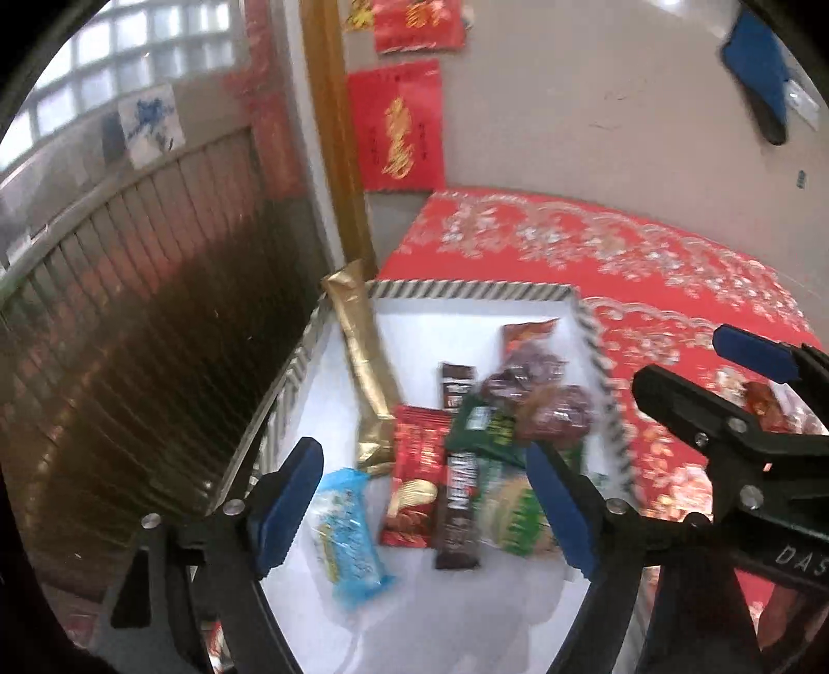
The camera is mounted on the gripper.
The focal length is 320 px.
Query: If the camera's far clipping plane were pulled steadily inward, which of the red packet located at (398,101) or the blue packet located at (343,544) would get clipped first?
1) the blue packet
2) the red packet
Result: 2
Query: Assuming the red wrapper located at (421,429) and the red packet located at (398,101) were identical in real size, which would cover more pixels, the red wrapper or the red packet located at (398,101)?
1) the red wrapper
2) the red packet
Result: 1
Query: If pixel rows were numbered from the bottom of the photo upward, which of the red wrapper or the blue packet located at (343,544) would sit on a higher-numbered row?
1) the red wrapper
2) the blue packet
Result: 1
